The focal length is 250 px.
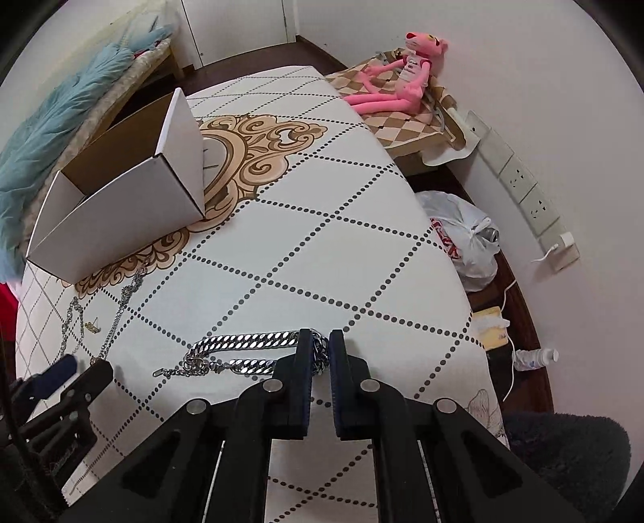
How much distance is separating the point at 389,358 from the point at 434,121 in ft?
2.32

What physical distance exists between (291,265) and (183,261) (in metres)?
0.08

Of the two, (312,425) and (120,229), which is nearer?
(312,425)

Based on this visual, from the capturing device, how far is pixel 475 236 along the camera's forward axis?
18.10 inches

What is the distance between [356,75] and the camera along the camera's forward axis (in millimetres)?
616

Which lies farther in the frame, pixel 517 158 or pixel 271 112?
pixel 517 158

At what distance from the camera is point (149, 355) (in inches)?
5.35

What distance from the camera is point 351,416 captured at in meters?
0.07

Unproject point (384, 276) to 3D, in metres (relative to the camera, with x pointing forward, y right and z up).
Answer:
(0.150, 0.039, -0.002)

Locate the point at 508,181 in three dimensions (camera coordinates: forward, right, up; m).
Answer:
(0.439, 0.452, 0.221)

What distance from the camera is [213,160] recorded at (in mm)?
203

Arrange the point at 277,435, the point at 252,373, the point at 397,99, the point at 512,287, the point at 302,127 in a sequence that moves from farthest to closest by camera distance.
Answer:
the point at 397,99 > the point at 512,287 > the point at 302,127 > the point at 252,373 > the point at 277,435

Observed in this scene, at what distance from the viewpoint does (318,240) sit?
16.2 centimetres

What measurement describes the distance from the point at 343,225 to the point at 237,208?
0.08 m

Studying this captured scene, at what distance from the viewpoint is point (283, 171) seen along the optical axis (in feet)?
0.62

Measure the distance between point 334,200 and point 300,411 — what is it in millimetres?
143

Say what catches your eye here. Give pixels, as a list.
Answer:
- thick chain (246, 342)

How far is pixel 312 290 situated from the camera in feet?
0.49
